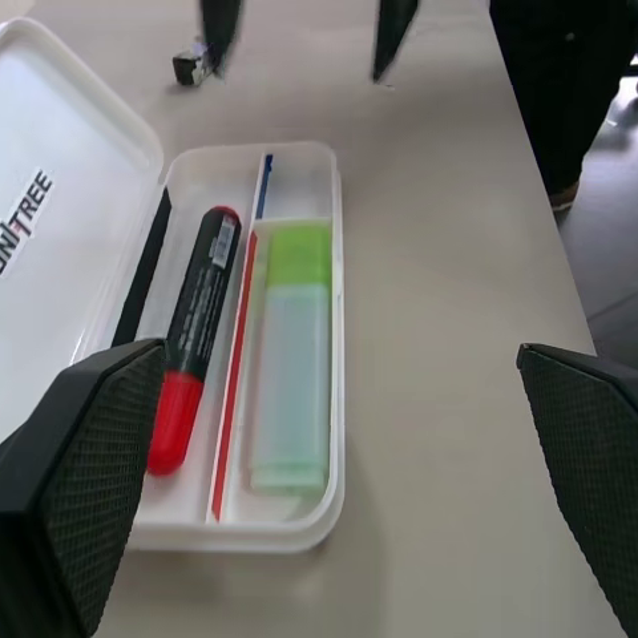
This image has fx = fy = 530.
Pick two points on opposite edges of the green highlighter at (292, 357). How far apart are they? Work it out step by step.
True span ~ 2.6 cm
Endpoints: (261, 356), (329, 360)
Span in pixels = sqrt((329 - 261)**2 + (360 - 356)**2) = 68 px
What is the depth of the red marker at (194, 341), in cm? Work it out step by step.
True span ~ 1.6 cm
Endpoints: (167, 335), (211, 345)
Span in pixels = sqrt((211 - 167)**2 + (345 - 335)**2) = 45 px
Depth = focal length * true span / span in pixels = 530 * 1.6 / 45 = 18.8 cm
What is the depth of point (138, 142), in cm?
26.4
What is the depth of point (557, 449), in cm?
8.9
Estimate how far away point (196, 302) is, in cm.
20.1
